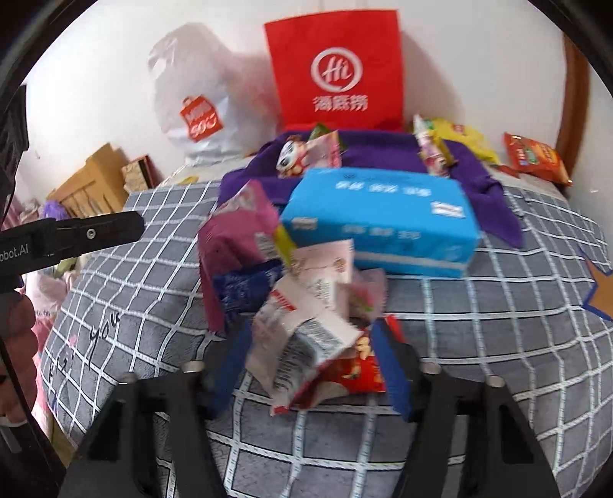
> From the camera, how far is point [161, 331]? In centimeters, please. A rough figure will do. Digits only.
17
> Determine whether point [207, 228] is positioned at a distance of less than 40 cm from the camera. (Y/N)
Y
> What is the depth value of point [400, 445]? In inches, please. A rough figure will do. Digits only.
4
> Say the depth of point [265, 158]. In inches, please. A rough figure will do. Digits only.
13
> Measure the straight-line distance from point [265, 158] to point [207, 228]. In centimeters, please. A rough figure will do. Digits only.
21
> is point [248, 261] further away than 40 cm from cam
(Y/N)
N
